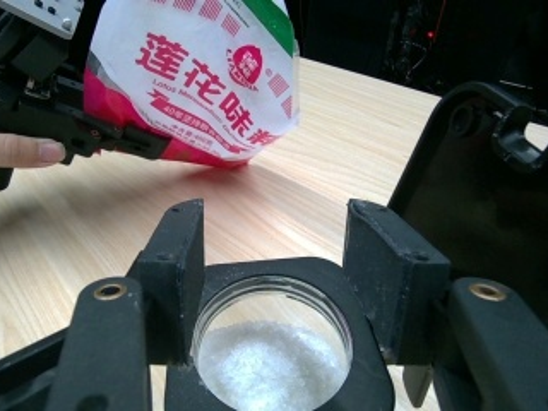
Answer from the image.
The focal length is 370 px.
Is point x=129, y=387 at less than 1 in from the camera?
no

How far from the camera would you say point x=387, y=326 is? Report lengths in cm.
The camera is 8.2 cm from point x=387, y=326.

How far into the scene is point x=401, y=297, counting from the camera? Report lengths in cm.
7.5 cm.

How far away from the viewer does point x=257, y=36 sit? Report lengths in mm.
Estimated at 222 mm.

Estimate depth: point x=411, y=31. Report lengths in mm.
That's 1754 mm.

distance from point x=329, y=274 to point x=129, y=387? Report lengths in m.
Roughly 0.117 m in a straight line.

